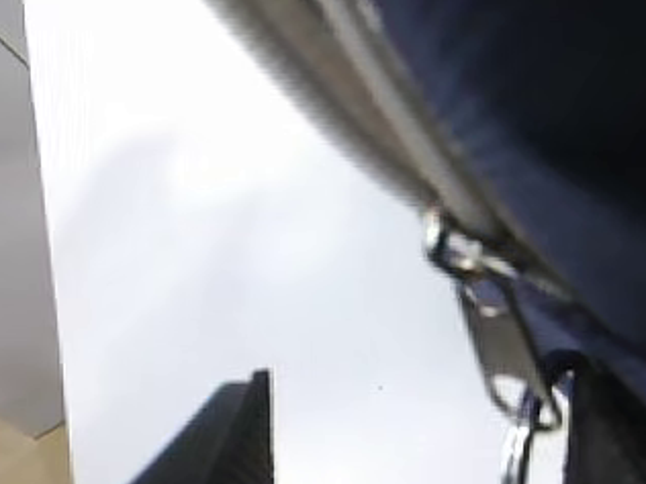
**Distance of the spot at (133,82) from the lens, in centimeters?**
40.3 centimeters

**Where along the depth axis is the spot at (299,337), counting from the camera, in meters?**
0.270 meters

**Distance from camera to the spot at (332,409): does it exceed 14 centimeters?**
yes

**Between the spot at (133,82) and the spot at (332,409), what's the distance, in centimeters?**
20.1 centimeters

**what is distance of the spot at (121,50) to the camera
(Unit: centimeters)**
42.2 centimeters

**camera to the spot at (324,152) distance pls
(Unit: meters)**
0.312 meters

